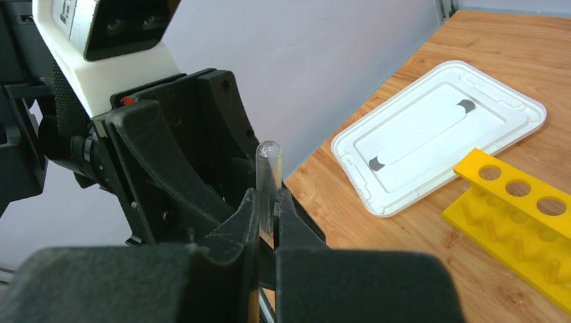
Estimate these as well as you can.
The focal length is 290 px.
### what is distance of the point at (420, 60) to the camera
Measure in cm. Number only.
62.0

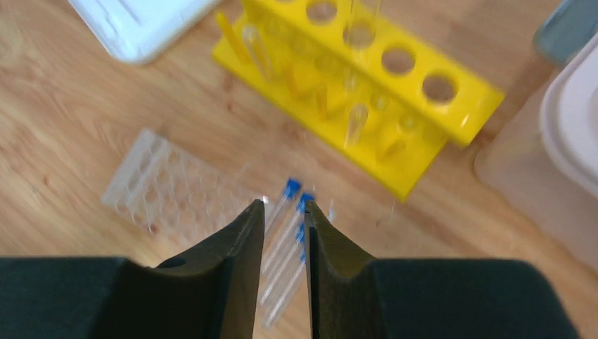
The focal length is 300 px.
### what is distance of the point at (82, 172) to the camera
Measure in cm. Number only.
31.0

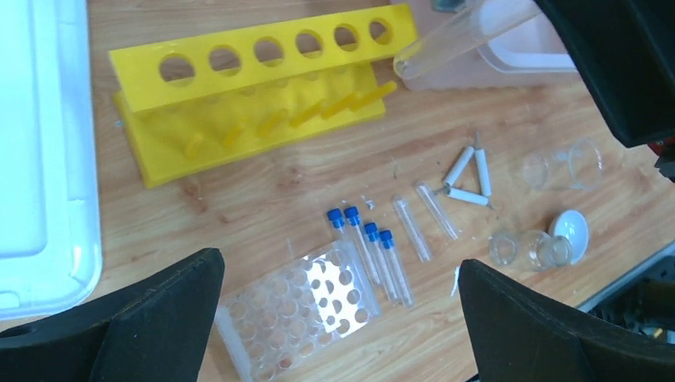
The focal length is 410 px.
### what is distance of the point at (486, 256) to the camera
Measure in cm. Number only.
47.6

